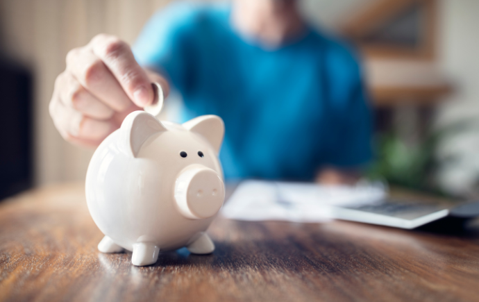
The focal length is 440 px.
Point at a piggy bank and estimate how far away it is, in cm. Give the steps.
Location: (156, 185)
Edges: (121, 250), (194, 119)
Size in the image = √((194 − 121)² + (250 − 119)²) = 150 px
Physical size ≈ 11.5 cm
Depth = focal length × physical size ÷ size in the image = 440 × 11.5 ÷ 150 = 33.7 cm
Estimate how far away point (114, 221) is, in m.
0.342
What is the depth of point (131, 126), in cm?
33.1
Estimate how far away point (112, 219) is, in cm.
34.2
